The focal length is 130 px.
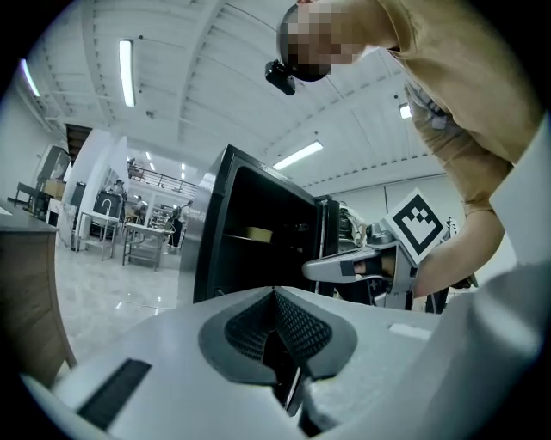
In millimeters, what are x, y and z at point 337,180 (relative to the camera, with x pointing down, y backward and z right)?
(-1087, -3321, 1779)

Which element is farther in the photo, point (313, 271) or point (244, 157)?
point (244, 157)

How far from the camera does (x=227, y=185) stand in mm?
237

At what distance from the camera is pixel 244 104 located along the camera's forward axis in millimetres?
1642

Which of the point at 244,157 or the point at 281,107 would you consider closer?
the point at 244,157

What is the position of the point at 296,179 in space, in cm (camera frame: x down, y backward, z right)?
(-121.7, -382.7, 69.2)

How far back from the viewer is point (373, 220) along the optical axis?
262.9 centimetres

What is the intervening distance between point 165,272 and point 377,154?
4.917 metres

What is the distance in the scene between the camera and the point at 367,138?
6.076 ft

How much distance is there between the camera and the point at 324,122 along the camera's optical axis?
171.0 cm

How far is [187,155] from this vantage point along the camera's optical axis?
2.727m

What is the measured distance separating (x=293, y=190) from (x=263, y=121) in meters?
2.312

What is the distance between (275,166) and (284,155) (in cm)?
38.5

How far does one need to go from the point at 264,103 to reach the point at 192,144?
6.958 feet

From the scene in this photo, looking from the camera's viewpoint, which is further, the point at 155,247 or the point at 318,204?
the point at 155,247

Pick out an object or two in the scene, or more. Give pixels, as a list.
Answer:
- fridge (250, 241)

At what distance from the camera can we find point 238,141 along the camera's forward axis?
2528 millimetres

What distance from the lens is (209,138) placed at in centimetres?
246.1
